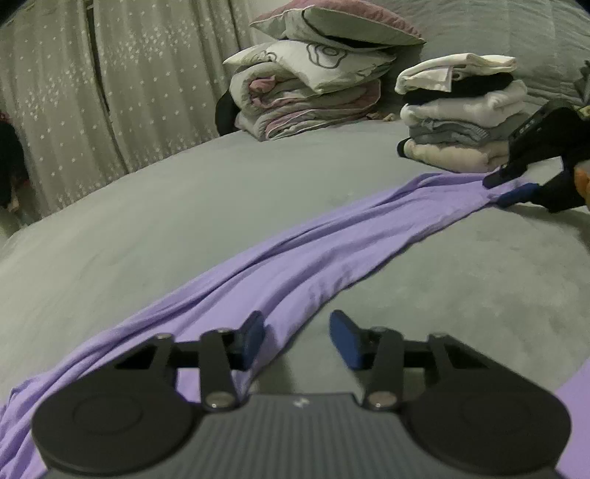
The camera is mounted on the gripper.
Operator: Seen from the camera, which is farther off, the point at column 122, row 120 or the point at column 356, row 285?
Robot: Measured from the camera, the farther of the point at column 122, row 120 and the point at column 356, row 285 is the point at column 122, row 120.
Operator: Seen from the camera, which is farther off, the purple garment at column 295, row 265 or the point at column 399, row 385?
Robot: Measured from the camera, the farther of the purple garment at column 295, row 265 and the point at column 399, row 385 is the purple garment at column 295, row 265.
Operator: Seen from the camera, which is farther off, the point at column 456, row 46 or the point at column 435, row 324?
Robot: Measured from the camera, the farther of the point at column 456, row 46 and the point at column 435, row 324 is the point at column 456, row 46.
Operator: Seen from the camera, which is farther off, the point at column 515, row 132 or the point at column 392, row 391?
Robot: Measured from the camera, the farther of the point at column 515, row 132 and the point at column 392, row 391 is the point at column 515, row 132.
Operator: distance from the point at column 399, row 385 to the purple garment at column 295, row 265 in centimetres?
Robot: The 3D distance between the point at column 399, row 385 and the purple garment at column 295, row 265 comes to 14.6 cm.
